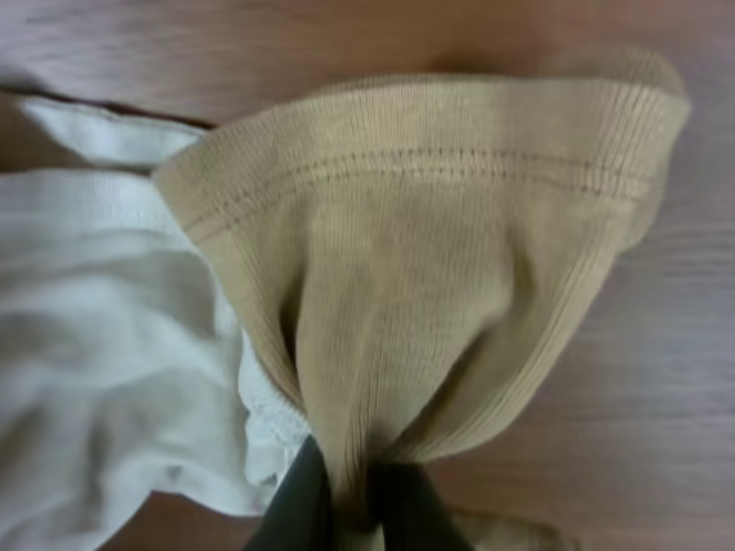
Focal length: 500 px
Input: What's the depth of the point at (x=0, y=397) in this frame?
1. 13.8 cm
2. 30.2 cm
Output: 1
Input: Estimate the distance from the camera to the point at (x=81, y=478).
1. 4.3 cm
2. 9.8 cm
3. 6.5 cm
4. 14.9 cm
Output: 4
Input: Please determine whether the point at (x=5, y=452) is closer to the camera than the point at (x=303, y=181).
1. Yes
2. No
Output: 2
Input: distance camera the point at (x=613, y=215)
1. 20.0 cm
2. 11.1 cm
Output: 2
